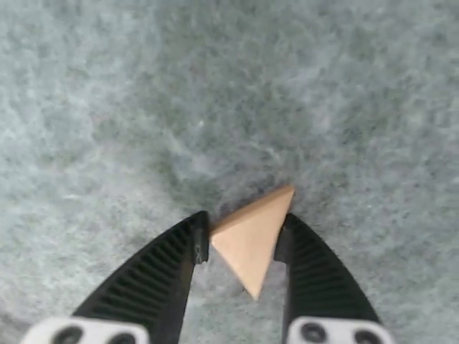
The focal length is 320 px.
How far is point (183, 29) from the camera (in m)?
0.094
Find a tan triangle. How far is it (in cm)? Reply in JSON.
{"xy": [251, 244], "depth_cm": 10.9}
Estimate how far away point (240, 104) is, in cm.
10.1
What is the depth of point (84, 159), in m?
0.113
